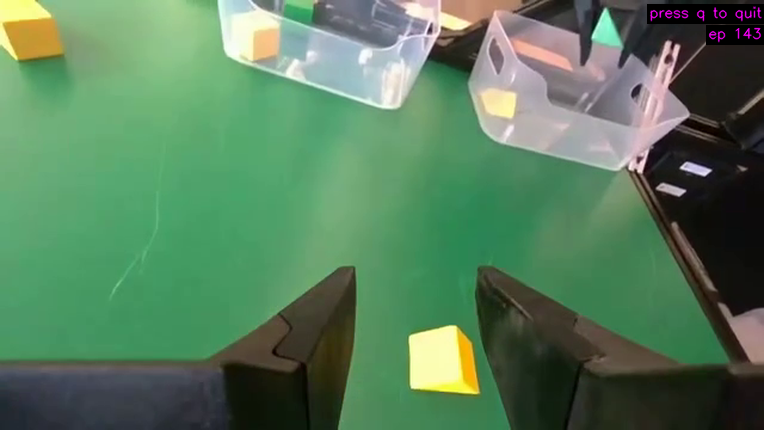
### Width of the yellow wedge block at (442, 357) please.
36 millimeters

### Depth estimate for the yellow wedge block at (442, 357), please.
209 millimeters

